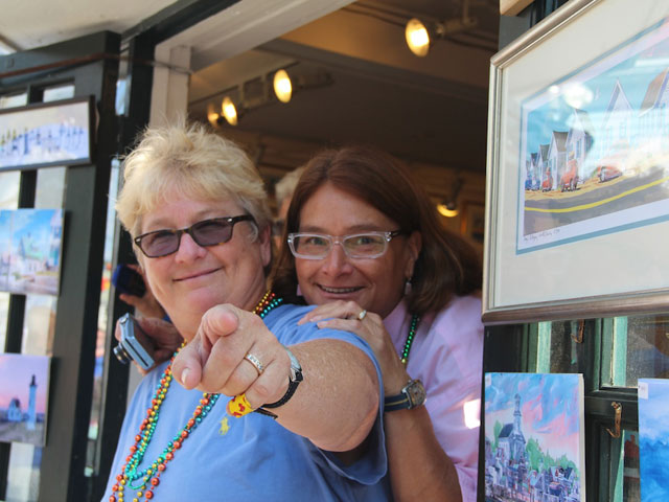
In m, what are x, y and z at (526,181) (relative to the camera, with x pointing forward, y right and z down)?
(1.13, 0.29, -0.11)

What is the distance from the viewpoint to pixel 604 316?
926 millimetres

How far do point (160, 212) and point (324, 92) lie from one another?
4.24 meters

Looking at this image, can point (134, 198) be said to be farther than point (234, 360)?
Yes

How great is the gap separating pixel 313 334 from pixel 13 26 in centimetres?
194

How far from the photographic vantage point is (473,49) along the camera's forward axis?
5.25 metres

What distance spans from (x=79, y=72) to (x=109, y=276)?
2.38 ft

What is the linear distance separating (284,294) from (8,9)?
1.43 meters

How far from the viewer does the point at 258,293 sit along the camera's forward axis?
1742mm

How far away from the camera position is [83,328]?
245cm

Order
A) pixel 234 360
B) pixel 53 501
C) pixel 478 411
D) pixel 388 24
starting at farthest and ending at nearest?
pixel 388 24
pixel 53 501
pixel 478 411
pixel 234 360

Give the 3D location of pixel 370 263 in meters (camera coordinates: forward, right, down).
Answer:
(1.86, 0.09, 0.03)

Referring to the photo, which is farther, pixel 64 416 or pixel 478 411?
pixel 64 416

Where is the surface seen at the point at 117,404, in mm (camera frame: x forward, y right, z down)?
(2541, -747, 527)

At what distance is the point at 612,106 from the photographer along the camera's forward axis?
3.12 ft

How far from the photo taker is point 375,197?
1.87 metres

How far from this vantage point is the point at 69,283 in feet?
8.20

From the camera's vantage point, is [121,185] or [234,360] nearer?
[234,360]

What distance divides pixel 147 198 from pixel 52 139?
3.32ft

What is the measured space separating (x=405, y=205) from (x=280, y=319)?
0.53 meters

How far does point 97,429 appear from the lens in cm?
249

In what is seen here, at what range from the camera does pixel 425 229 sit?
6.41ft

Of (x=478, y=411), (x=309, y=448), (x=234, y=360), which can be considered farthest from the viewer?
(x=478, y=411)
